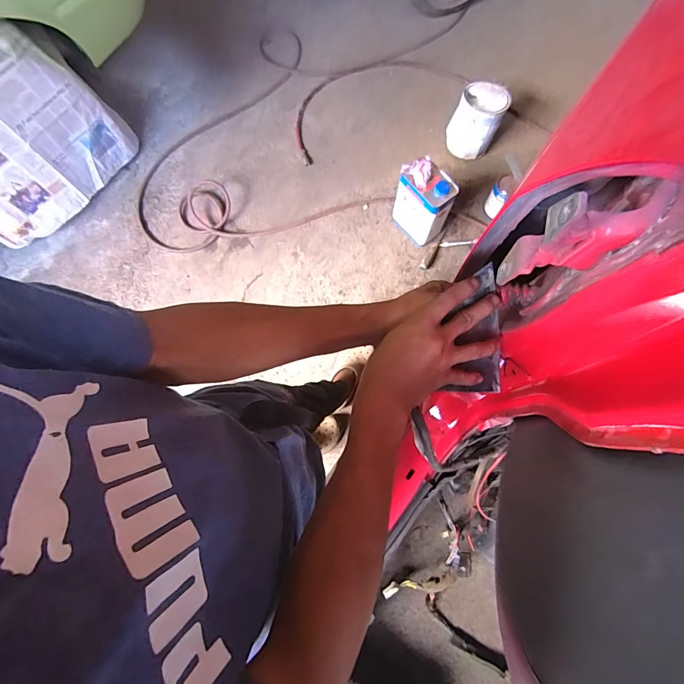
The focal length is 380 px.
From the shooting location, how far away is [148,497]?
23.6 cm

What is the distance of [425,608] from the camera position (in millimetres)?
689

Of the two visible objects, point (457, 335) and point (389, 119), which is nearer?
point (457, 335)

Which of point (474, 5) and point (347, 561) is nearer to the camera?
point (347, 561)

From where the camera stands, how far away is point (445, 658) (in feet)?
2.189

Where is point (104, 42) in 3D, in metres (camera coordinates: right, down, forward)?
(-0.771, -0.974, 1.226)

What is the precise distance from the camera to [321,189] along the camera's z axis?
155.5 cm

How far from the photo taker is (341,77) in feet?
5.485

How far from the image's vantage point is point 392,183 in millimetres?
1554

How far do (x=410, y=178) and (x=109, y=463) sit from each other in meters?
1.235

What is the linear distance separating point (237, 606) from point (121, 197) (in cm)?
173.0

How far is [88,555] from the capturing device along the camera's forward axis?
0.602 ft

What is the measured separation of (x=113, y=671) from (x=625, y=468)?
302mm

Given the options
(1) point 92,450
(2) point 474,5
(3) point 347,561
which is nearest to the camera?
(1) point 92,450

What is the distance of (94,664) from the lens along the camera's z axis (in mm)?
162

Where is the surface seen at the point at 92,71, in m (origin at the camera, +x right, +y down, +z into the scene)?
(-1.047, -1.135, 1.581)

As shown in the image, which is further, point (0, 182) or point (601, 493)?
point (0, 182)

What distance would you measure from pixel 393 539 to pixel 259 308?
44.3 centimetres

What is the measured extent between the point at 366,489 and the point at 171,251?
56.88 inches

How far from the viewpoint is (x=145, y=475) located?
0.242 m

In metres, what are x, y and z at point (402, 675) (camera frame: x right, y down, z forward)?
(0.096, 0.532, 0.601)

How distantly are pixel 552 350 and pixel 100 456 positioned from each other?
14.69 inches

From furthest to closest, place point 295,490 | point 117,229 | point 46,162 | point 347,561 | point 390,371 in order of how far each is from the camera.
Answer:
1. point 117,229
2. point 46,162
3. point 295,490
4. point 390,371
5. point 347,561
